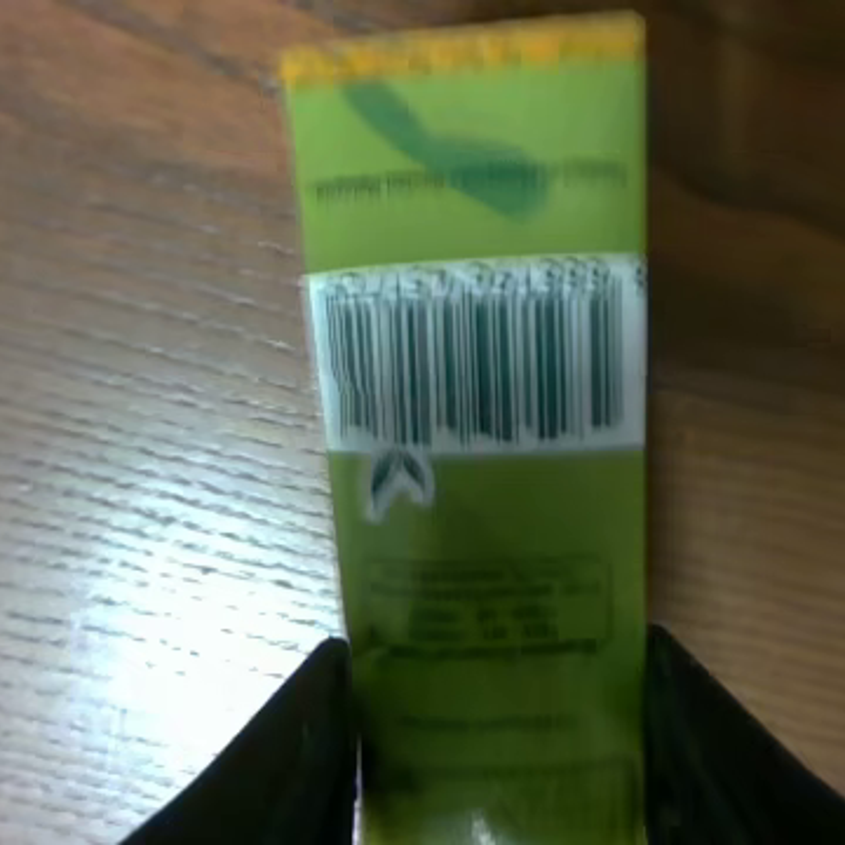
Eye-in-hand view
Scanning upward from the bottom edge of the image, which of the packet near (465, 127) or the black barcode do you hit last?
The packet.
If the screen darkens row by row starting at the bottom, which of the black barcode or the packet near (465, 127) goes dark first?
The black barcode.
